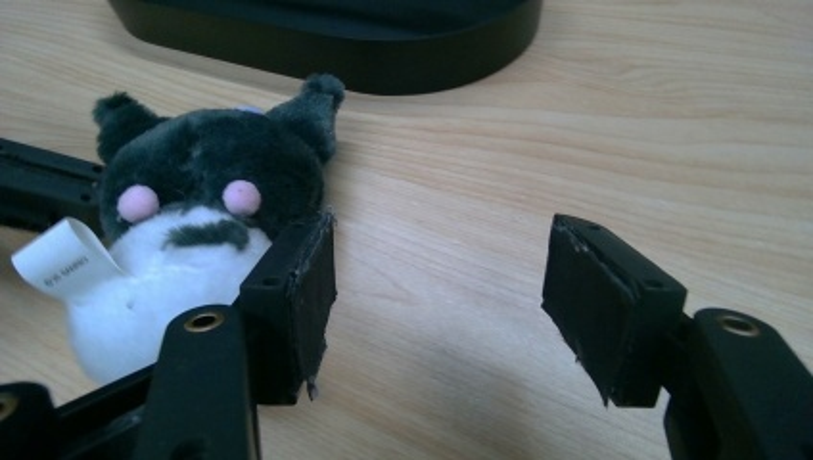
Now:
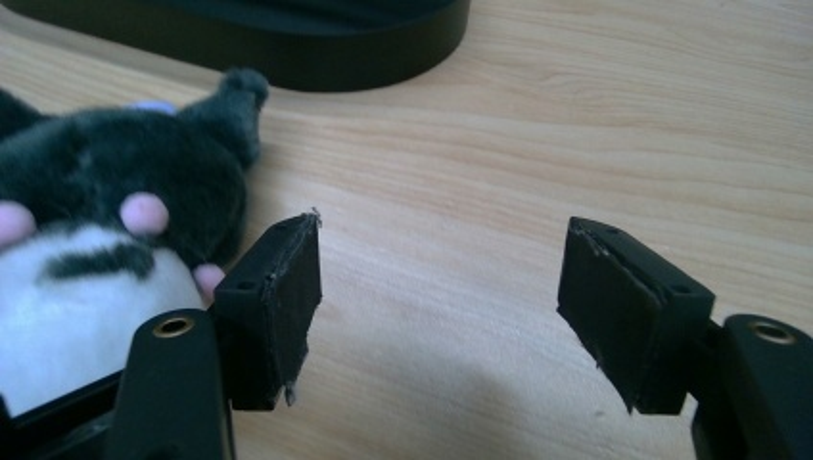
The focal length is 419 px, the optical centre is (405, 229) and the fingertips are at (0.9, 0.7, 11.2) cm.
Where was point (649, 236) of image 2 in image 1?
[736, 231]
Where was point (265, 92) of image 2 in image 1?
[341, 94]
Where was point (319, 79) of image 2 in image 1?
[394, 82]
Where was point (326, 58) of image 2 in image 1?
[403, 62]
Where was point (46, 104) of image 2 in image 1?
[164, 112]
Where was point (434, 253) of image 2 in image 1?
[506, 245]
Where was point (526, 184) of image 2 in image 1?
[601, 178]
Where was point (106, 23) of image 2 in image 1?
[210, 42]
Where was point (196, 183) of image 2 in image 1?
[282, 173]
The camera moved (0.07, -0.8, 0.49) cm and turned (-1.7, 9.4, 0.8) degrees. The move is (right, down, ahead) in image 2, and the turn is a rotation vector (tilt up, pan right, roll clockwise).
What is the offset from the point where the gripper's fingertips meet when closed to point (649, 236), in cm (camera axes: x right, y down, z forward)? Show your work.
Same point in image 1: (736, 231)
Lens distortion: small
Without the rotation = (736, 231) rotated by (1.7, -9.4, -0.8) degrees = (636, 215)
Disparity in y = 215 - 236 = -21 px
Pixels from centre = 215 - 229 = -14 px
Depth = (focal length × move down - pixels from centre × move ahead) / disparity = (419 × (-0.8) - (-14) × 0.49) / (-21) = (-335.2 - (-6.86)) / (-21) = -328.34 / (-21) = 15.6 cm
Right of the camera = (x - centre x) × depth / focal length = (649 - 405) × 15.6 / 419 = 9.1 cm
Down from the camera = (y - centre y) × depth / focal length = (236 - 229) × 15.6 / 419 = 0.3 cm
From the fingertips = (right, down, depth) - fingertips = (9.1, 0.3, 15.6) - (0.9, 0.7, 11.2) = (8.2, -0.4, 4.4) cm
Would closing now pinch that exact spot? no
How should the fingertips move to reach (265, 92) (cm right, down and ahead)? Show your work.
Same point in image 1: (341, 94)
Lens distortion: small
Without the rotation = (341, 94) rotated by (1.7, -9.4, -0.8) degrees = (265, 76)
Disparity in y = 76 - 92 = -16 px
Pixels from centre = 76 - 229 = -153 px
Depth = (focal length × move down - pixels from centre × move ahead) / disparity = (419 × (-0.8) - (-153) × 0.49) / (-16) = (-335.2 - (-74.97)) / (-16) = -260.23 / (-16) = 16.3 cm
Right of the camera = (x - centre x) × depth / focal length = (265 - 405) × 16.3 / 419 = -5.4 cm
Down from the camera = (y - centre y) × depth / focal length = (92 - 229) × 16.3 / 419 = -5.3 cm
From the fingertips = (right, down, depth) - fingertips = (-5.4, -5.3, 16.3) - (0.9, 0.7, 11.2) = (-6.3, -6.0, 5.1) cm
Would closing now pinch that exact spot? no
